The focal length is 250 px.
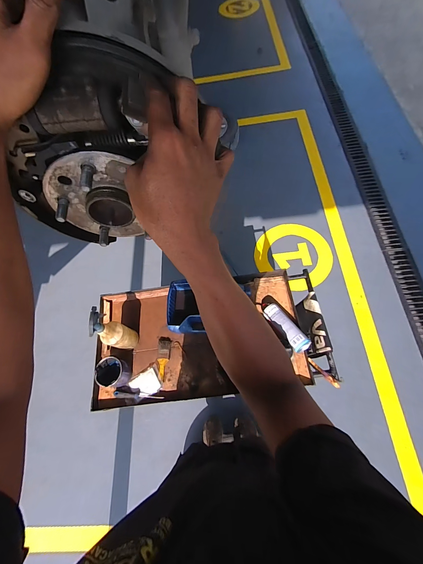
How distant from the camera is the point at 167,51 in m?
0.389

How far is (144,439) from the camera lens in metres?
1.582

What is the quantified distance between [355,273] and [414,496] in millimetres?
1378

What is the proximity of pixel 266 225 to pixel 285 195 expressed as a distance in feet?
1.035

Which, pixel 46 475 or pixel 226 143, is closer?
pixel 46 475

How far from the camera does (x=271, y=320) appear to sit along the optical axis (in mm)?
934

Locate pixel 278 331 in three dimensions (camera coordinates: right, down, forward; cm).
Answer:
(24.9, 18.4, 91.6)

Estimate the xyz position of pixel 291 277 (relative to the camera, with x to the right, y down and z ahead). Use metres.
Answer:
(0.331, -0.018, 1.029)

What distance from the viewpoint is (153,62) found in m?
0.239

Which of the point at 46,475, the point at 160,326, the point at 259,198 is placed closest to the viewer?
the point at 160,326

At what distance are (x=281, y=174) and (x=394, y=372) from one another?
189.4 centimetres

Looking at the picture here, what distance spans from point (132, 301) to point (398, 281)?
1.860m

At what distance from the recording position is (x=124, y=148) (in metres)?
0.288

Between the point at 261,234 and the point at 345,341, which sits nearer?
the point at 345,341

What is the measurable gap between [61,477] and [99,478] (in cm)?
23.1

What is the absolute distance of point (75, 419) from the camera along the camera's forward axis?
169.9cm

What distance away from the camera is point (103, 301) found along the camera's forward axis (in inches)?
41.74

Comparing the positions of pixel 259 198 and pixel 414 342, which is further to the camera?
pixel 259 198

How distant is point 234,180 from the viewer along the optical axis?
218.8 centimetres

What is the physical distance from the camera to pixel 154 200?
227 millimetres

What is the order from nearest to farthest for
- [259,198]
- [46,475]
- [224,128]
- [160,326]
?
[160,326] < [46,475] < [259,198] < [224,128]

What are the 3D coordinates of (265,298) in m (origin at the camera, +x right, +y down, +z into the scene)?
(0.223, 0.067, 1.031)

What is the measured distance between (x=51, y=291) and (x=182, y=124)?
211.9 cm
